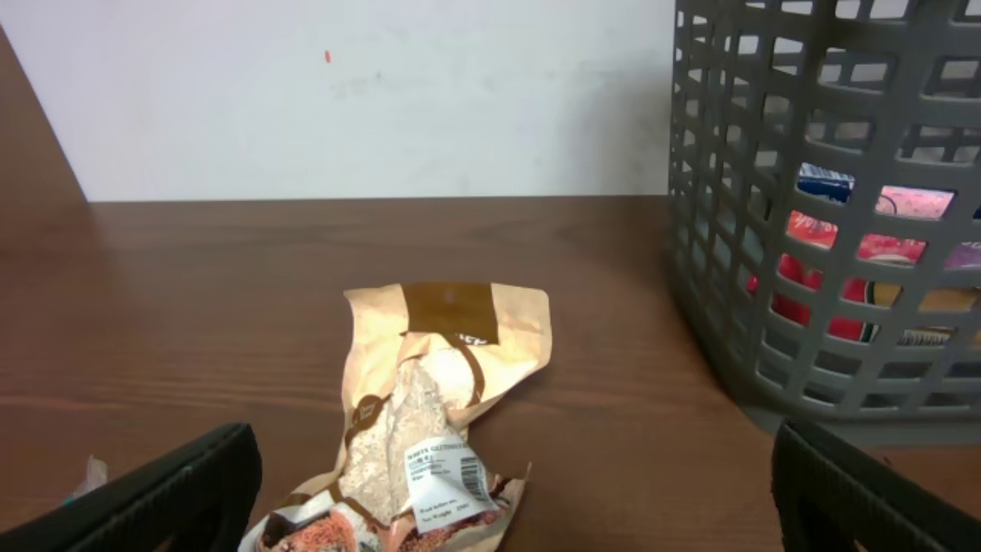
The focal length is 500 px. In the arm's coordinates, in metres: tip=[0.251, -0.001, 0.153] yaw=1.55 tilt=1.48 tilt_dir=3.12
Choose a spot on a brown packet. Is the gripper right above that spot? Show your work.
Brown packet: pixel (451, 338)
Where the gripper would land: below the picture
Error right in the picture ≈ -0.030 m
Error up in the picture ≈ 0.199 m
Picture right, in the arm's axes = (cos(yaw), sin(yaw)) = (cos(1.55), sin(1.55)) = (0.021, 1.000)
Picture up, in the arm's axes = (-sin(yaw), cos(yaw)) = (-1.000, 0.021)
Move = error right × picture right + error up × picture up = -0.030 × (0.021, 1.000) + 0.199 × (-1.000, 0.021) = (-0.200, -0.026) m
Goal = tip + move = (0.251, -0.001) + (-0.200, -0.026) = (0.051, -0.027) m
Distance to move = √((-0.200)² + (-0.026)²) = 0.202 m
Lined up (within 0.02 m)? 0.202 ≥ 0.02, so no
